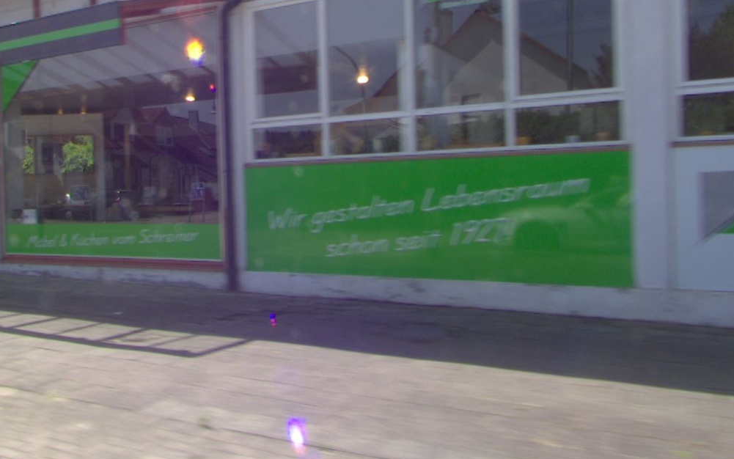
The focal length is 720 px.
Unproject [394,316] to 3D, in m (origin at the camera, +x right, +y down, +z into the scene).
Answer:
(0.25, 0.82, 7.25)

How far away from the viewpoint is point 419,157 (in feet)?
26.1

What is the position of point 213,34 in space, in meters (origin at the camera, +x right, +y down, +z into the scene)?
(-1.93, -2.36, 8.80)

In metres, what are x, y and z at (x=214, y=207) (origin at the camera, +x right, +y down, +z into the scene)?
(-2.14, -0.29, 9.95)

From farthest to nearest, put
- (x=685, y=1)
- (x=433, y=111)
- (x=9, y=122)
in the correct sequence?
(x=9, y=122), (x=433, y=111), (x=685, y=1)

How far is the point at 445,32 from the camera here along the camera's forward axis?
909cm

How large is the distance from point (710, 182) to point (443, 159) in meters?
2.34

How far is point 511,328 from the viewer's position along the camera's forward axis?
6.81 m

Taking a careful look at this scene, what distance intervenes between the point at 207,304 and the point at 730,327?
4.93m

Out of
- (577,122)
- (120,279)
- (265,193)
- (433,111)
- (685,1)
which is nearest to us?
(685,1)

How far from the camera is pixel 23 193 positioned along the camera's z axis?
10.8m

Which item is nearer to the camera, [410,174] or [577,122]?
[410,174]

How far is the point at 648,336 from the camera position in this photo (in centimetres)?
661

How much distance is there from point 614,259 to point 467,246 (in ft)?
4.40

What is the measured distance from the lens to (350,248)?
8214 mm

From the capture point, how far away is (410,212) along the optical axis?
793 centimetres

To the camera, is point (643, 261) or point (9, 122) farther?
point (9, 122)

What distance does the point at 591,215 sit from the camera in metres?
7.28

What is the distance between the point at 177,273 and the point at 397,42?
3.87 metres

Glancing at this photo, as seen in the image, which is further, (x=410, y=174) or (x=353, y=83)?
(x=353, y=83)

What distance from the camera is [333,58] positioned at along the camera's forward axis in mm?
9025

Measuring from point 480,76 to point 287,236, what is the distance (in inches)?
145

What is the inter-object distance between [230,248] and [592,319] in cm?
397
